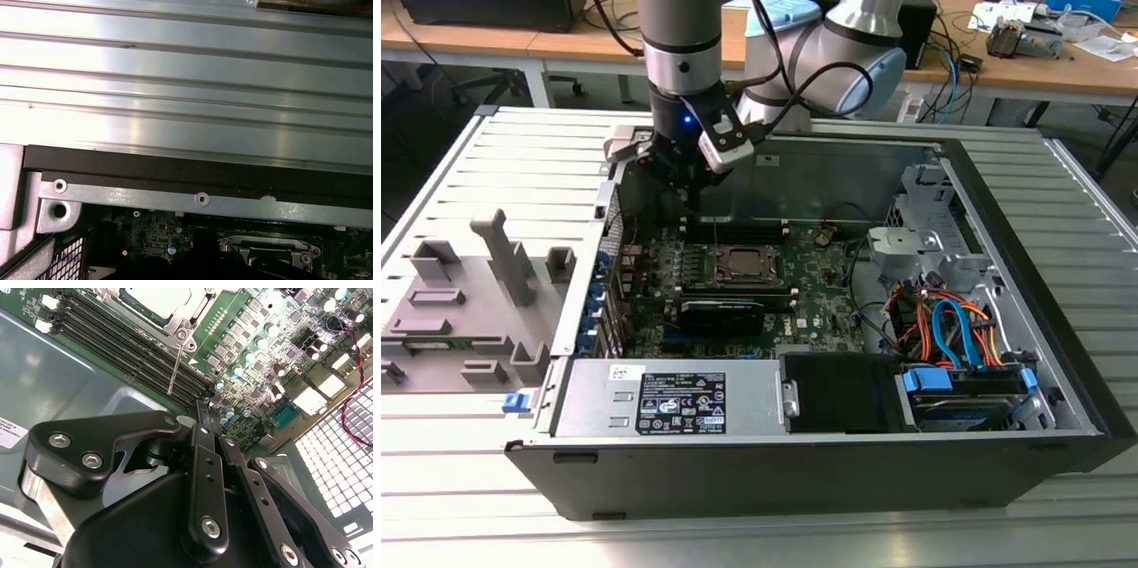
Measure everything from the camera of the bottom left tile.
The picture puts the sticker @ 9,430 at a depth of 122 millimeters.
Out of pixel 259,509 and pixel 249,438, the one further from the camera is pixel 249,438.
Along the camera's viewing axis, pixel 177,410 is 230 millimeters out.
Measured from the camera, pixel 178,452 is 117 millimeters away.
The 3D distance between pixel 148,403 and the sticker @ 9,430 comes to 119 millimeters.
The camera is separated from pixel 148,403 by 223 millimeters.
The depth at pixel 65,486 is 68 millimeters.
